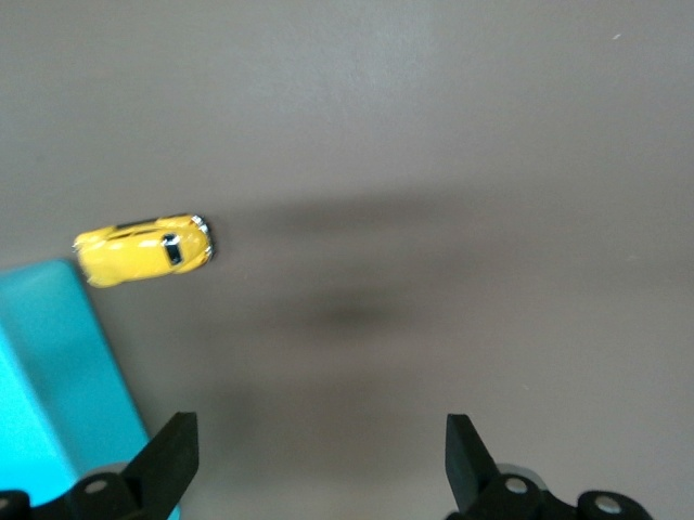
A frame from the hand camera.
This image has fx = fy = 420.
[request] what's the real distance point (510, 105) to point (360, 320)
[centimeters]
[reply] 21.7 centimeters.
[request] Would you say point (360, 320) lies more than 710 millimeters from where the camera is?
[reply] No.
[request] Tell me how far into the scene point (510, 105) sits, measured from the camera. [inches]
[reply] 12.8 inches.
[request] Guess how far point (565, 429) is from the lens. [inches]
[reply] 16.7 inches.
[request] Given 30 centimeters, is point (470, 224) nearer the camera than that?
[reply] No.
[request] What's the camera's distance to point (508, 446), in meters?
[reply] 0.430 meters.
